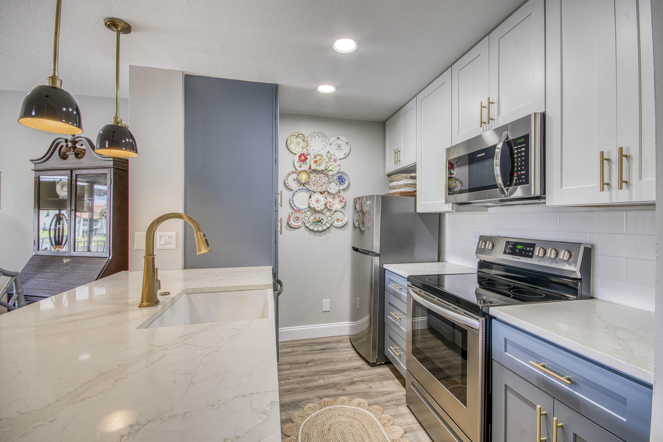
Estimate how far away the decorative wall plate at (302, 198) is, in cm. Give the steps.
Opposite edges: (303, 186), (298, 209)
Real size ≈ 25.8 cm
Size in pixels = √((303 − 298)² + (209 − 186)²) = 24 px
Focal length ≈ 280 px
Depth = focal length × real size / size in pixels = 280 × 25.8 / 24 = 301.0 cm
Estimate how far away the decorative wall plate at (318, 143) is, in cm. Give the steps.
Opposite edges: (318, 132), (318, 154)
Real size ≈ 24.0 cm
Size in pixels = 154 − 132 = 22 px
Depth = focal length × real size / size in pixels = 280 × 24.0 / 22 = 305.5 cm
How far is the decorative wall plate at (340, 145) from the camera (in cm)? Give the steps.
Opposite edges: (339, 135), (339, 159)
Real size ≈ 27.0 cm
Size in pixels = 159 − 135 = 24 px
Depth = focal length × real size / size in pixels = 280 × 27.0 / 24 = 315.0 cm
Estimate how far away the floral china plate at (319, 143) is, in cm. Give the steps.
Opposite edges: (318, 132), (318, 154)
Real size ≈ 23.8 cm
Size in pixels = 154 − 132 = 22 px
Depth = focal length × real size / size in pixels = 280 × 23.8 / 22 = 302.9 cm
